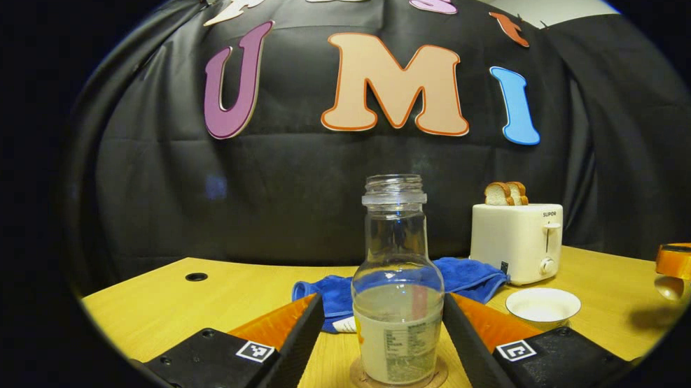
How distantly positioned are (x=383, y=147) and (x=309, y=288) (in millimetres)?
367

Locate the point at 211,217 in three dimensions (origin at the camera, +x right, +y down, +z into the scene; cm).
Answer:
(-35.9, 6.6, 51.3)

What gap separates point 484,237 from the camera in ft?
1.345

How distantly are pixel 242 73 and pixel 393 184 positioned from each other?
0.496m

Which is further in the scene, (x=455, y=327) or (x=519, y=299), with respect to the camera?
(x=519, y=299)

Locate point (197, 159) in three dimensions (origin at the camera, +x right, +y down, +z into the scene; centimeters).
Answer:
(-40.3, -10.8, 50.1)

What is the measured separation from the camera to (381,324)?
0.108 metres

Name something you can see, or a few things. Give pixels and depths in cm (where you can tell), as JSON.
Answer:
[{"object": "lidless white teacup", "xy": [543, 305], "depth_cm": 14.2}, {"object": "cork coaster", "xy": [437, 382]}, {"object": "clear water bottle", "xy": [398, 296]}]

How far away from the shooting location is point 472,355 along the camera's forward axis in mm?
65

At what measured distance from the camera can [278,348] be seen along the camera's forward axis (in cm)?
7.8

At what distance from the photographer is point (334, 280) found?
35.3 cm

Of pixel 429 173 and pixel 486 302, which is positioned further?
pixel 429 173

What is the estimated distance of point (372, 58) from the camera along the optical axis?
0.472 metres

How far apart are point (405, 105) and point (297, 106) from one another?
0.831 feet

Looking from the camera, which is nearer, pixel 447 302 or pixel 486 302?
pixel 447 302

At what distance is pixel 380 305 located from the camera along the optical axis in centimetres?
11.0

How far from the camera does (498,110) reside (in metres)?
0.497

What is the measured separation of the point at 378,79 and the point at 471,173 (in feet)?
1.172
